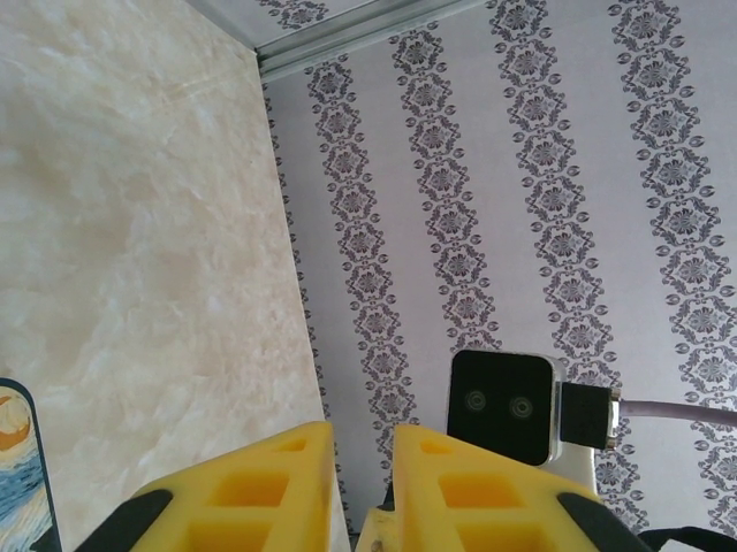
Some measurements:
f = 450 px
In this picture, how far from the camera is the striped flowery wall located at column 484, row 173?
Roughly 604mm
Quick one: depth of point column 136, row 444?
Roughly 318mm
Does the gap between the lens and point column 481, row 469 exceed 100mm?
No
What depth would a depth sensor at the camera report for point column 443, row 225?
Roughly 624mm
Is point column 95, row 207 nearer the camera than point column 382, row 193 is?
Yes
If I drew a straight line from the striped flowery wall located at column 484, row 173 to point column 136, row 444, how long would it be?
Roughly 504mm
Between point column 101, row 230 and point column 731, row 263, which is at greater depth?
Point column 731, row 263
